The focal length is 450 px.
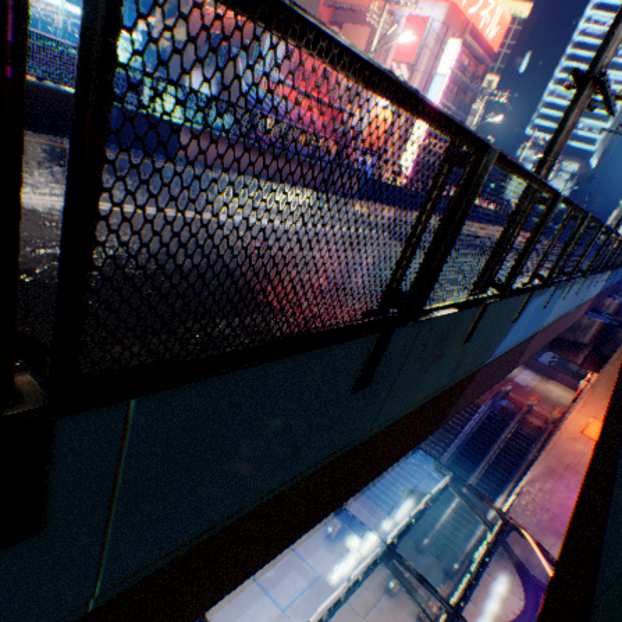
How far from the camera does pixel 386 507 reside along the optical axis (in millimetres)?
27738

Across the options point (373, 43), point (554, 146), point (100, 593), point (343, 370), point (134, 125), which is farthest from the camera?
point (373, 43)

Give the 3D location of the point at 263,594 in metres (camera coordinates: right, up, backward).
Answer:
(-2.23, -13.40, -19.48)

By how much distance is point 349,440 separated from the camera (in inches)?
154

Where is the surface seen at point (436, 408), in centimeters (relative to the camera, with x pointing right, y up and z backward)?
(179, -144, -644)

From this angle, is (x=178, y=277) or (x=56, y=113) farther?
(x=56, y=113)

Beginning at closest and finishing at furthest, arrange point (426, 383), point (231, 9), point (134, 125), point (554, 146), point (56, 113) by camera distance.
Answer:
1. point (134, 125)
2. point (231, 9)
3. point (426, 383)
4. point (554, 146)
5. point (56, 113)

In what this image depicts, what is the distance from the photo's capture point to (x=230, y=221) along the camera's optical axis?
11.2m

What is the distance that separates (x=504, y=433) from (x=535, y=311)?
2444 cm

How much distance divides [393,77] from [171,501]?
2079 millimetres

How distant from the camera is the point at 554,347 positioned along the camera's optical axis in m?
27.1

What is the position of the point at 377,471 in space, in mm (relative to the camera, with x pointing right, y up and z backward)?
(842, -2066, -5558)

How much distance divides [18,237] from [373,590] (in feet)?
84.4

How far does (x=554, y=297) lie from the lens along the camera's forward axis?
1013 cm

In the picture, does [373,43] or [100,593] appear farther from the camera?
[373,43]

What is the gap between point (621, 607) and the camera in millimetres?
2758

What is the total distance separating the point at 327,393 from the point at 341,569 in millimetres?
23452

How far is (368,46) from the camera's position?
55.8 metres

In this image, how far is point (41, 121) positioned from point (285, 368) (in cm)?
1528

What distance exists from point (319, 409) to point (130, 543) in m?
1.46

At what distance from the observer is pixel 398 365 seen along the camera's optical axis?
12.9 ft

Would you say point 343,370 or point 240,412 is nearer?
point 240,412

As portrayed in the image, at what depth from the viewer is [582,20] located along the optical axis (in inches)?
3529
